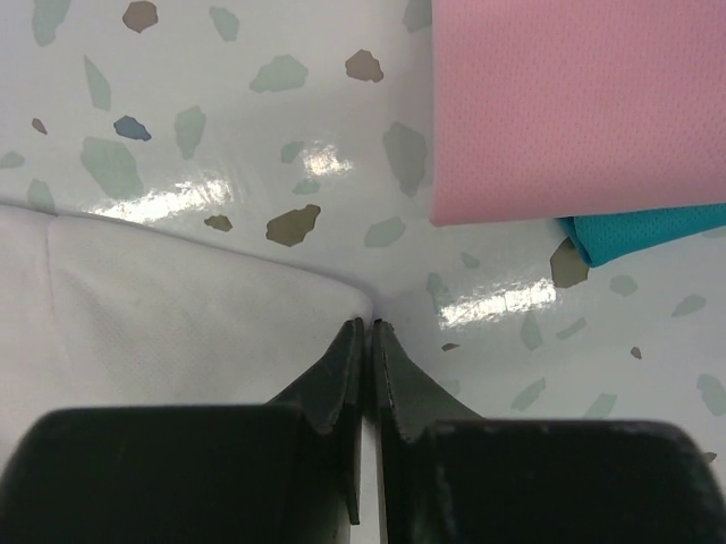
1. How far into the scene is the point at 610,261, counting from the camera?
14.5 centimeters
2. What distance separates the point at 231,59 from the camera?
12.9 centimeters
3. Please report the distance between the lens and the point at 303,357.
15.4 centimeters
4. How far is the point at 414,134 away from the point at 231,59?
5.8 centimeters
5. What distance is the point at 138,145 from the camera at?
13.6 centimeters
